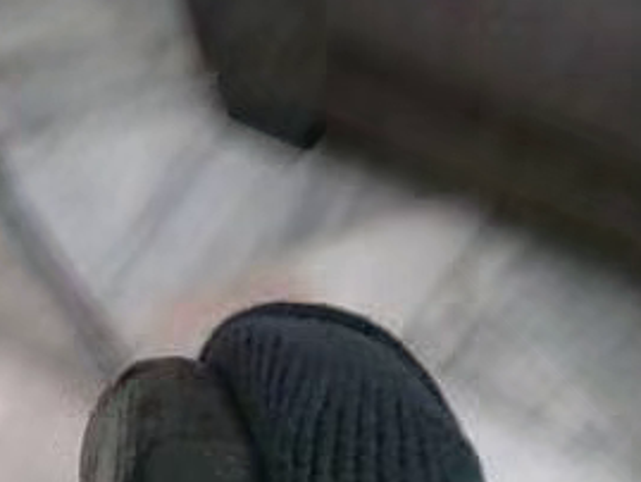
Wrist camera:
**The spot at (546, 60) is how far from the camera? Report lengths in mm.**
825 mm

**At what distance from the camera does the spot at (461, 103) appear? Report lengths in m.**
0.905 m

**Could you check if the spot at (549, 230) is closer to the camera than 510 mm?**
no

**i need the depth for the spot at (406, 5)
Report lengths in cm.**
85.4 cm

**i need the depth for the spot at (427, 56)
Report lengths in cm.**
87.2 cm

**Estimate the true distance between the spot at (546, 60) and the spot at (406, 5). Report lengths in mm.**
124 mm

